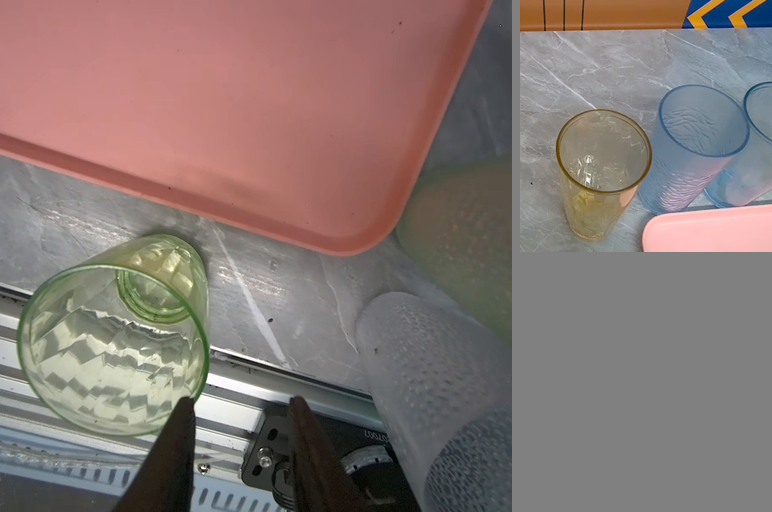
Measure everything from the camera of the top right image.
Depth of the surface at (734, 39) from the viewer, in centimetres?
roughly 64.4 cm
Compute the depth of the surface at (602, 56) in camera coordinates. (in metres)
roughly 0.545 m
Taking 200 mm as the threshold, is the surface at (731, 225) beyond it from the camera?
yes
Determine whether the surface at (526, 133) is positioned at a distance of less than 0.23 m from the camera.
no
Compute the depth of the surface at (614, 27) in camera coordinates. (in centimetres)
roughly 62.4 cm
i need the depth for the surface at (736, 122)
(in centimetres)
roughly 32.4 cm
